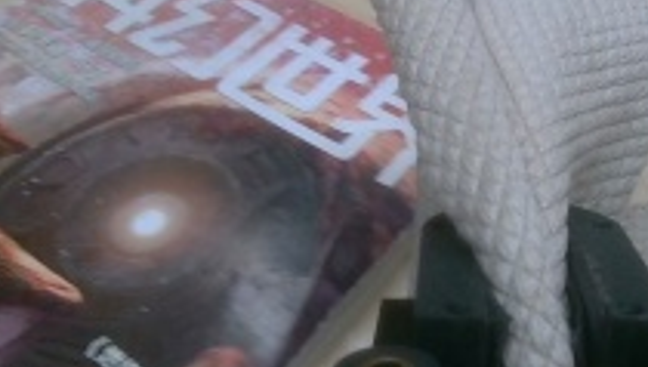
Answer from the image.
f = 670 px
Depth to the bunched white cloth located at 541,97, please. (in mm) 94 mm
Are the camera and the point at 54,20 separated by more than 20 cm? yes
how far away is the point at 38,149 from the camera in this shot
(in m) 0.229 m
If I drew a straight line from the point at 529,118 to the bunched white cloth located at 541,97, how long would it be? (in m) 0.005 m
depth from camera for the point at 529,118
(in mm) 92 mm
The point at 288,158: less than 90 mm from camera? no
